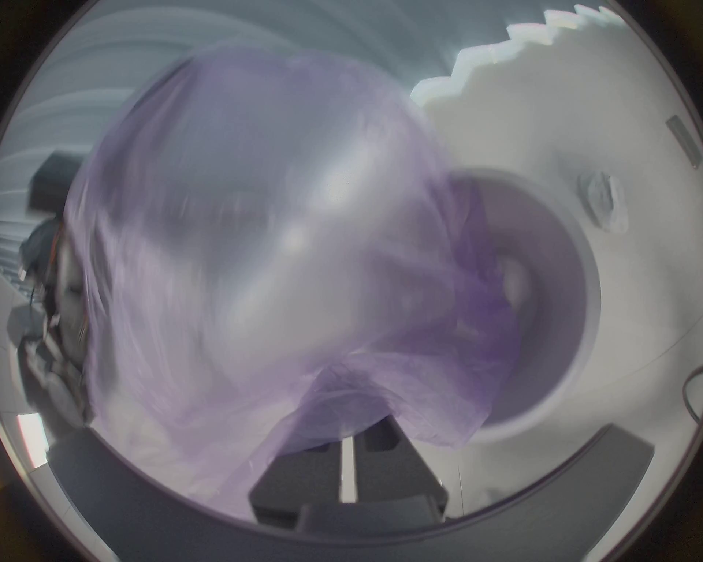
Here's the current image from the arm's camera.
i need the depth for pixel 472,156
Use mm.
313
Can you measure pixel 472,156 to pixel 473,145? Use mm.
28
Tell me the distance from the viewpoint to pixel 473,145. Use mm.
309
